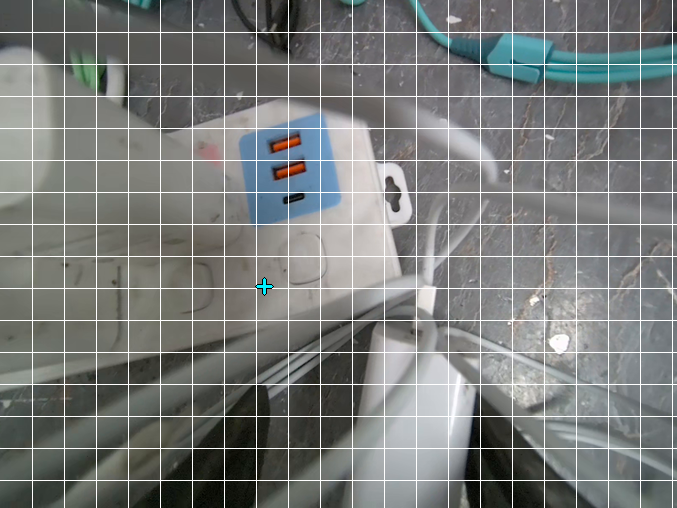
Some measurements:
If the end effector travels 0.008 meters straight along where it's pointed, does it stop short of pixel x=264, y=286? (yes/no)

yes

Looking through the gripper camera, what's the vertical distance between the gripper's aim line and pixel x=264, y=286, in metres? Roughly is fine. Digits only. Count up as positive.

0.03

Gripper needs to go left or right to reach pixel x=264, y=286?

left

